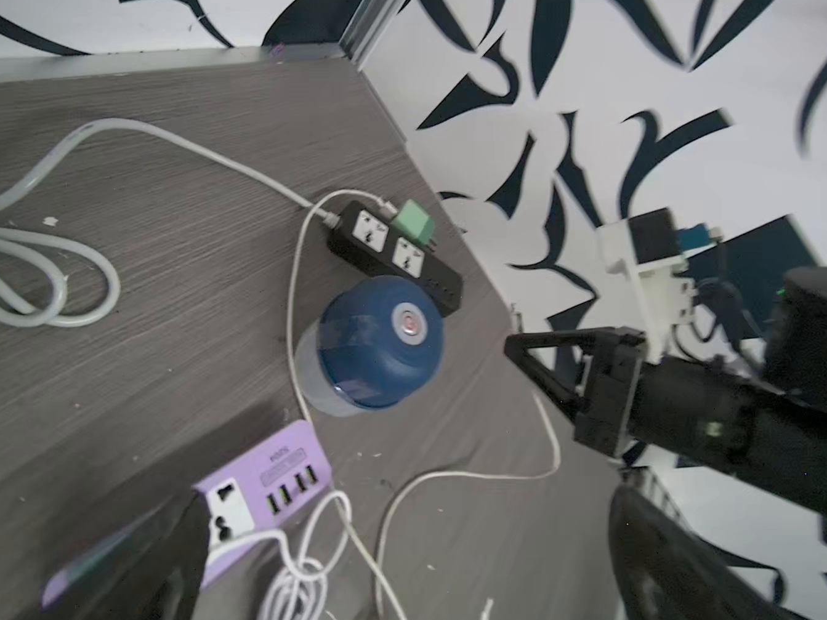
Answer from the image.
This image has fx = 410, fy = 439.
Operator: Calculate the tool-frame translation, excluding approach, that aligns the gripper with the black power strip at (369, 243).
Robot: 1.2 inches left and 2.8 inches down
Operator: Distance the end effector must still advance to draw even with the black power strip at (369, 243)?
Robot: 13.0 inches
